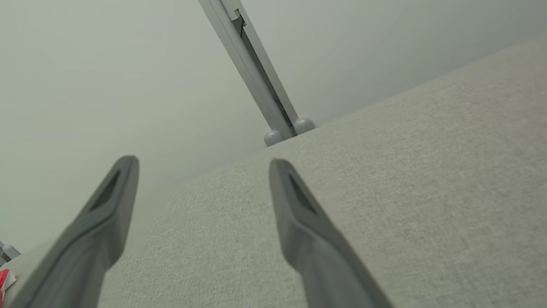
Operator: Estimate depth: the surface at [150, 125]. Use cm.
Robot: The depth of the surface at [150, 125] is 72.7 centimeters.
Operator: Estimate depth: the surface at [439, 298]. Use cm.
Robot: The depth of the surface at [439, 298] is 20.2 centimeters.
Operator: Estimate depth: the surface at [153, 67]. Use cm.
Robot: The depth of the surface at [153, 67] is 65.5 centimeters.
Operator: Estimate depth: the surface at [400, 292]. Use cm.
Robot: The depth of the surface at [400, 292] is 21.1 centimeters.
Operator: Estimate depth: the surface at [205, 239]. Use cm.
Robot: The depth of the surface at [205, 239] is 32.3 centimeters.
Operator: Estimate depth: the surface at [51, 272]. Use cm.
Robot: The depth of the surface at [51, 272] is 5.8 centimeters.
